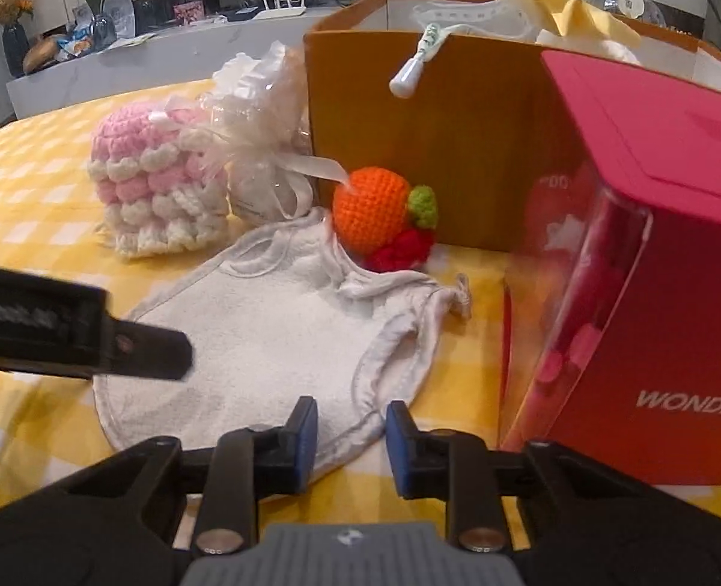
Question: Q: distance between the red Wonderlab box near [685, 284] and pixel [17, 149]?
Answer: approximately 26.4 in

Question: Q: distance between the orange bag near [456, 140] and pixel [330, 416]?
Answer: approximately 5.3 in

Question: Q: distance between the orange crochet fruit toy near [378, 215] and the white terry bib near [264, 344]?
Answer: approximately 3.0 in

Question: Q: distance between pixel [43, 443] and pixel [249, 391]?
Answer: approximately 4.1 in

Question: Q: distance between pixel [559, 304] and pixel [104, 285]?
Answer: approximately 9.3 in

